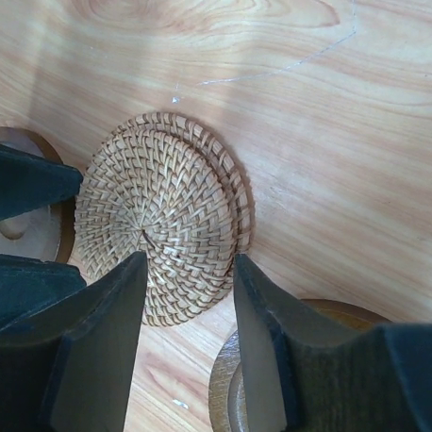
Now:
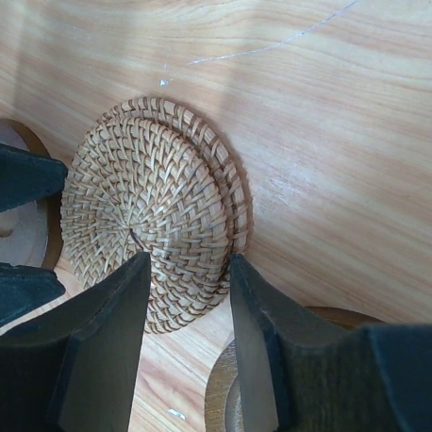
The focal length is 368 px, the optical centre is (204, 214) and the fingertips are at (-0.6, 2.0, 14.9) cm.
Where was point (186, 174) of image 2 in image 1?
[197, 181]
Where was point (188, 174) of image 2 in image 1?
[198, 181]
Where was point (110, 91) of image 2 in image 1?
[125, 106]
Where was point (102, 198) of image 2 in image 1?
[116, 202]
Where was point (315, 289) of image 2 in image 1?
[310, 283]
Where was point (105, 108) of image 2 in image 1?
[119, 121]
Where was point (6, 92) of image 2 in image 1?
[21, 104]
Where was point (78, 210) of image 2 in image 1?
[92, 213]
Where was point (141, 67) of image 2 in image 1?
[155, 85]
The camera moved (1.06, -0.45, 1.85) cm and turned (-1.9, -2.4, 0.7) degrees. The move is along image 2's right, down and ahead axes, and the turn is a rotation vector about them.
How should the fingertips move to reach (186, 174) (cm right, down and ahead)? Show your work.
In image 1: (197, 181)
Lens distortion: small
With the camera's turn undone = (197, 181) rotated by (1.9, 2.4, -0.7) degrees = (212, 169)
Disparity in x = 212 - 186 = 26 px
Pixels from centre = 212 - 204 = 8 px
Depth = (focal length * move right - pixels from centre * move ahead) / disparity = (368 * 1.06 - 8 * 1.85) / 26 = (390.08 - 14.8) / 26 = 375.28 / 26 = 14.4 cm
Right of the camera = (x - centre x) * depth / focal length = (186 - 204) * 14.4 / 368 = -0.7 cm
Down from the camera = (y - centre y) * depth / focal length = (174 - 214) * 14.4 / 368 = -1.6 cm
Offset = (right, down, depth) - fingertips = (-0.7, -1.6, 14.4) - (-0.6, 2.0, 14.9) = (-0.1, -3.6, -0.5) cm
If I closed now, would that point be between the fingertips? no
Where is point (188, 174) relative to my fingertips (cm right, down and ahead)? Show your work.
In image 1: (198, 181)
Lens distortion: small
With the camera's turn undone = (198, 181) rotated by (1.9, 2.4, -0.7) degrees = (213, 169)
Disparity in x = 213 - 188 = 25 px
Pixels from centre = 213 - 204 = 9 px
Depth = (focal length * move right - pixels from centre * move ahead) / disparity = (368 * 1.06 - 9 * 1.85) / 25 = (390.08 - 16.65) / 25 = 373.43 / 25 = 14.9 cm
Right of the camera = (x - centre x) * depth / focal length = (188 - 204) * 14.9 / 368 = -0.6 cm
Down from the camera = (y - centre y) * depth / focal length = (174 - 214) * 14.9 / 368 = -1.6 cm
Offset = (right, down, depth) - fingertips = (-0.6, -1.6, 14.9) - (-0.6, 2.0, 14.9) = (0.0, -3.6, 0.0) cm
If I closed now, would that point be between the fingertips? no
